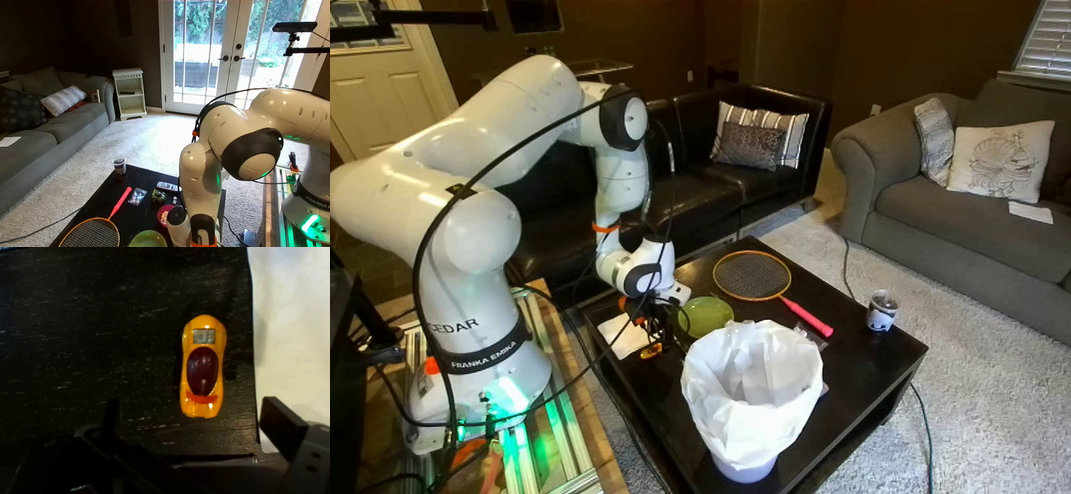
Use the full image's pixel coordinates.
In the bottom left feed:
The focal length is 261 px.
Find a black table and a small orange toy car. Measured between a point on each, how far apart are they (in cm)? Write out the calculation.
Black table: at (55, 353), depth ≈ 20.9 cm
Small orange toy car: at (203, 406), depth ≈ 17.9 cm
Gap across the image ≈ 11.8 cm
Depth gap = 20.9 − 17.9 = 3.0 cm
Distance = √(gap across the image² + depth gap²) = √(11.8² + 3.0²) = 12.2 cm
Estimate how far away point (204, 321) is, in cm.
17.4
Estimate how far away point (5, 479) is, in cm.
24.2
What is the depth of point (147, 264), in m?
0.186
